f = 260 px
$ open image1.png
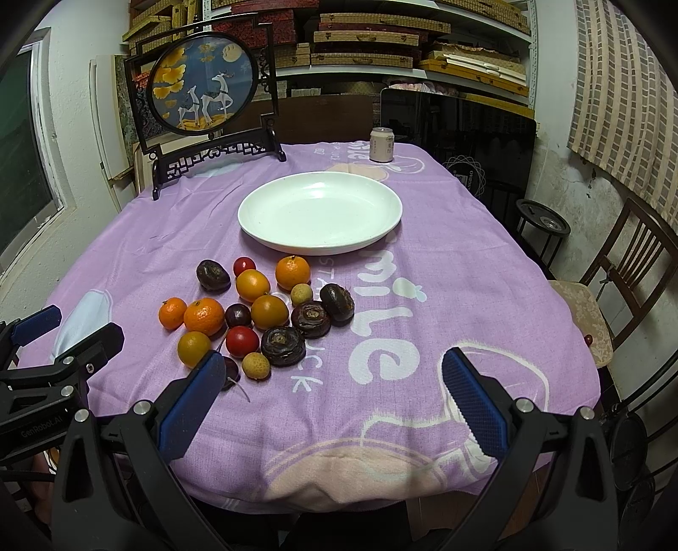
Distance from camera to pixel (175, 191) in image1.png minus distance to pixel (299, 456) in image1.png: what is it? 405 millimeters
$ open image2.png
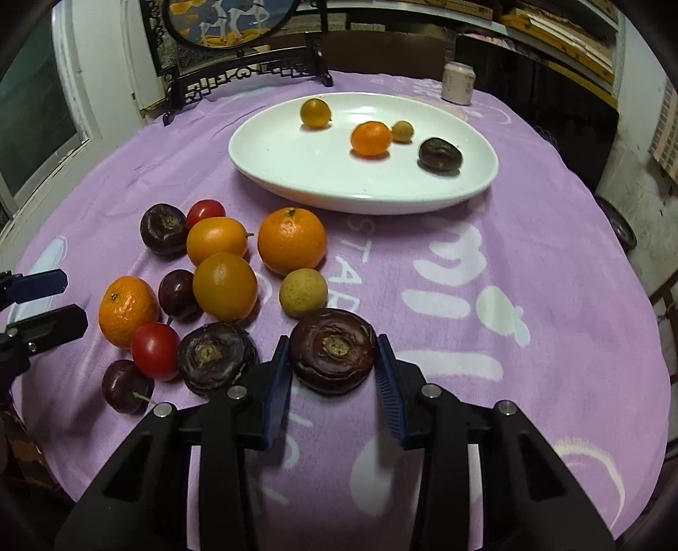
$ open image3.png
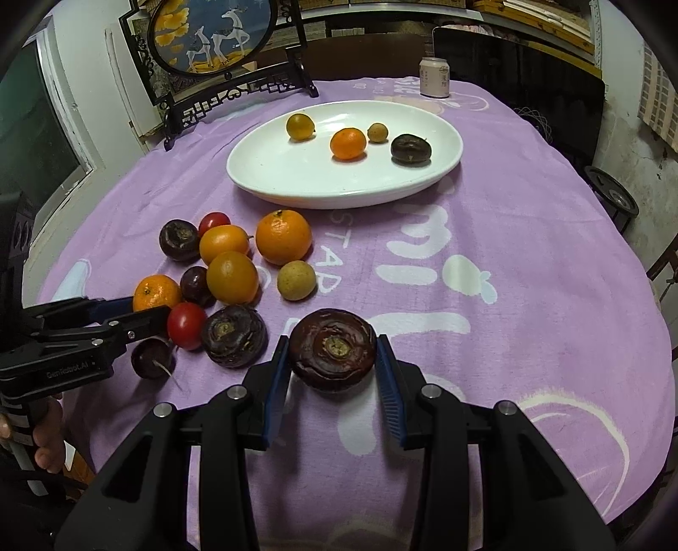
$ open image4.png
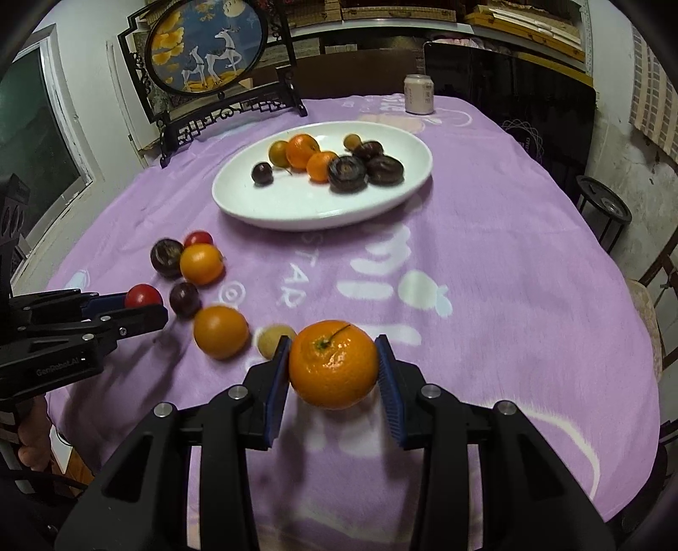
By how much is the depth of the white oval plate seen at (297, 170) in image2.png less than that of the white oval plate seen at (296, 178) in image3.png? 35 millimeters
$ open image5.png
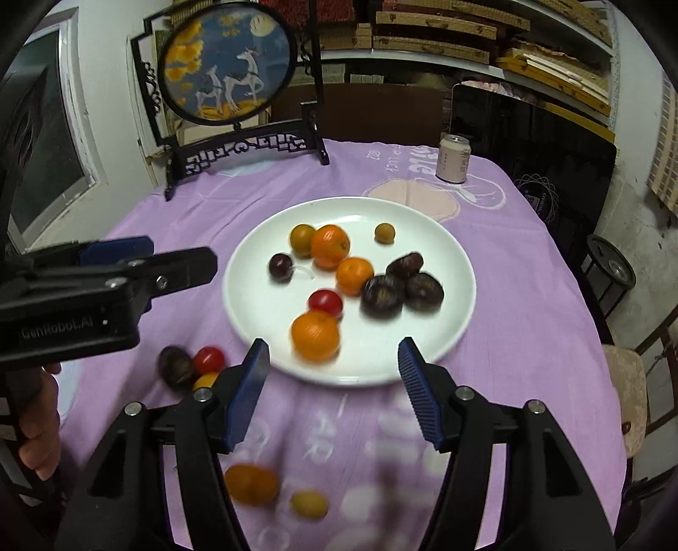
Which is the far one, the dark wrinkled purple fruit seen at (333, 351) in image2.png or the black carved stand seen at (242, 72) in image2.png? the black carved stand
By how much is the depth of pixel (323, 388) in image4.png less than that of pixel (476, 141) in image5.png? 809 millimeters
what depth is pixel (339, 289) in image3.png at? 170 millimeters
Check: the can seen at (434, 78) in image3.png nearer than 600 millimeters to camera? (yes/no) yes
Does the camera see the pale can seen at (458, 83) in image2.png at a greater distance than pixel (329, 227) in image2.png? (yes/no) yes
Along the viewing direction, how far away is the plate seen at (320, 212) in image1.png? 422 millimeters
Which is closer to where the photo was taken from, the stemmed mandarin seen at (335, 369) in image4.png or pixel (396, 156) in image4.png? the stemmed mandarin seen at (335, 369) in image4.png
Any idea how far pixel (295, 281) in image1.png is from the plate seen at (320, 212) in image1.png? 176 millimeters
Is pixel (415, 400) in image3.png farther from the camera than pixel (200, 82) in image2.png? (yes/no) no
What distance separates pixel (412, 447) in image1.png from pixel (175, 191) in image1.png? 718 millimeters
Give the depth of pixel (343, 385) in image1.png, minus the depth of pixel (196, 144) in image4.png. -323 millimeters
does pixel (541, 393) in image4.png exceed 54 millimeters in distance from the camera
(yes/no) yes
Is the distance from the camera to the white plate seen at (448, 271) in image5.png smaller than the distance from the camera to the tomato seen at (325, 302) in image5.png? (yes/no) no
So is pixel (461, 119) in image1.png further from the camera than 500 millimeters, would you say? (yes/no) yes
